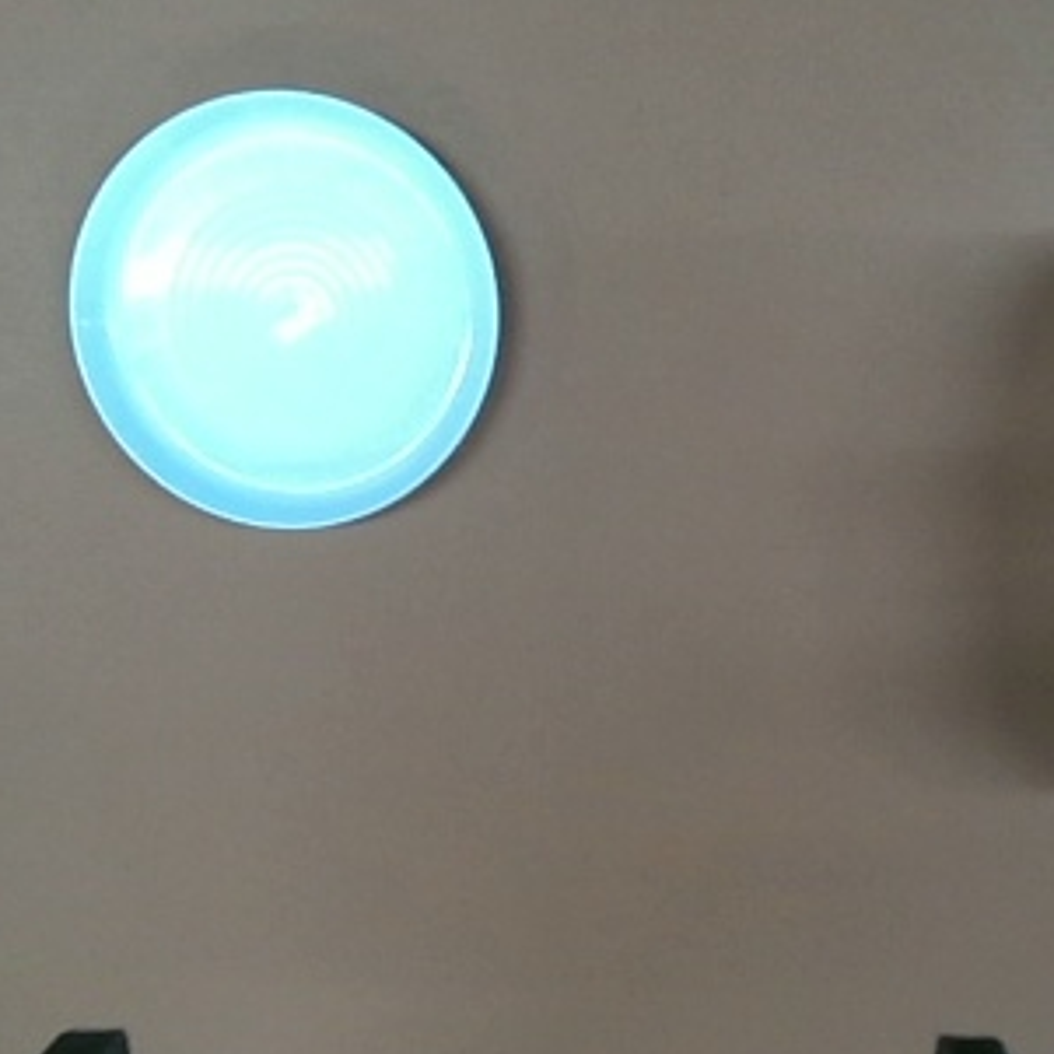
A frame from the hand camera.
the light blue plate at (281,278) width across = 18.5cm
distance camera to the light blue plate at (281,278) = 59.0cm
